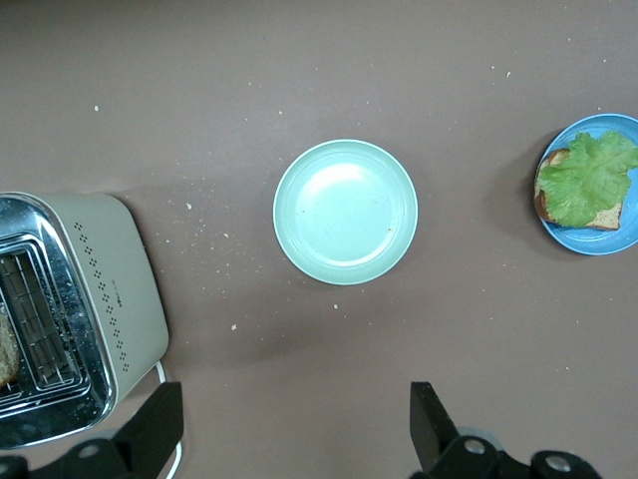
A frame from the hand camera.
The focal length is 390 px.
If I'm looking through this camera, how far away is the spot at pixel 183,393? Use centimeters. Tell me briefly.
The spot at pixel 183,393 sits about 57.2 centimeters away.

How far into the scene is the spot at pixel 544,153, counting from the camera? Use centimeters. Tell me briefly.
Approximately 55.1 centimeters.

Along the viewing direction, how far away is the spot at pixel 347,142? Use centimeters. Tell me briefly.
52.0 centimeters from the camera.

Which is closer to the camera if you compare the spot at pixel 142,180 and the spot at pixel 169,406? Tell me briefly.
Going with the spot at pixel 169,406.

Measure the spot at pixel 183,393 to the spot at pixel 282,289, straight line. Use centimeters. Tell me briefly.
About 21.6 centimeters, straight-line.

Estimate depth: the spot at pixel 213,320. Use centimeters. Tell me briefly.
Close to 56.1 centimeters.

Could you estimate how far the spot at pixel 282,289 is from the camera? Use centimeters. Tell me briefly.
Approximately 56.0 centimeters.

